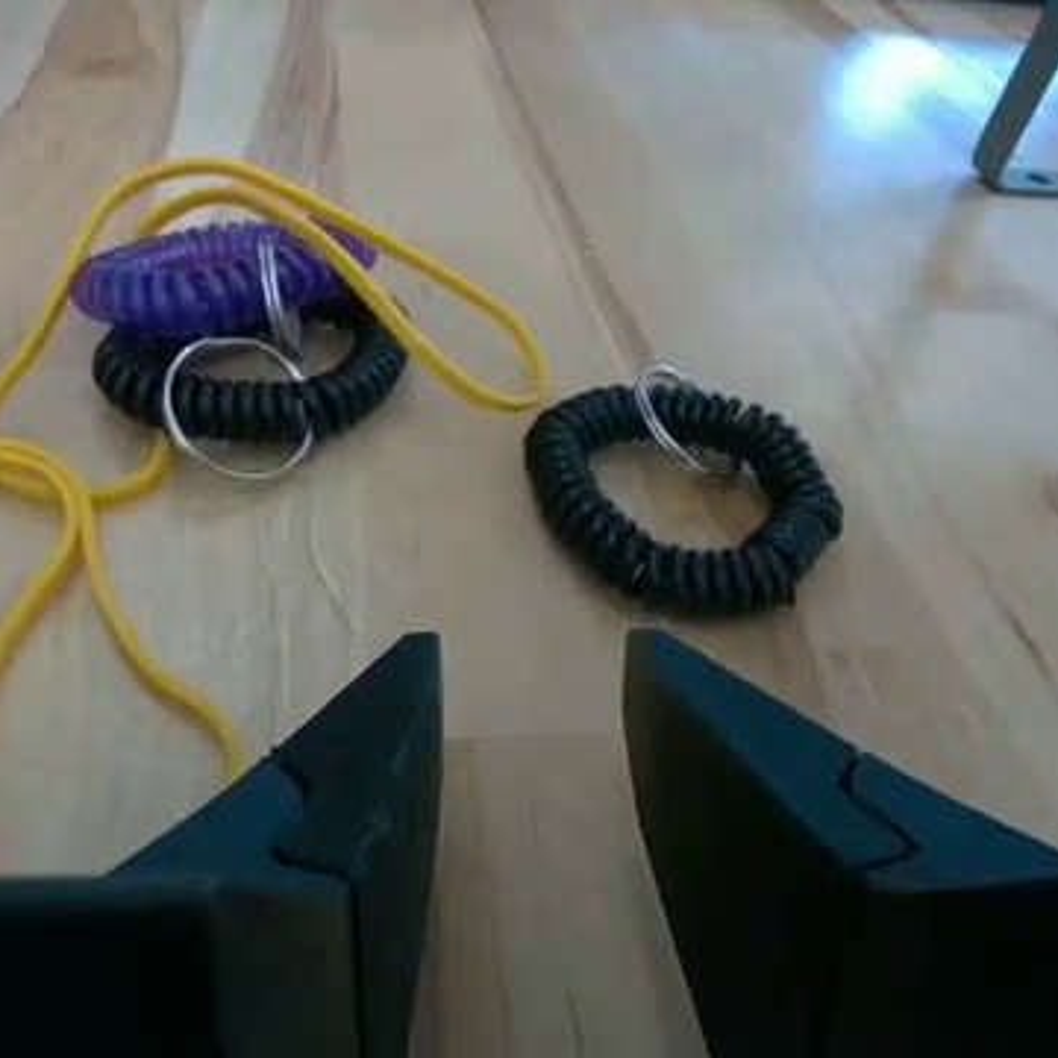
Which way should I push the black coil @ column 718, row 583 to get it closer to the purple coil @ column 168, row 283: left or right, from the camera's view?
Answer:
Left
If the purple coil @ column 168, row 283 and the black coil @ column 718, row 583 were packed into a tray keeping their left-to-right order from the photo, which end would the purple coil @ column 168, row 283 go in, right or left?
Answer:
Left
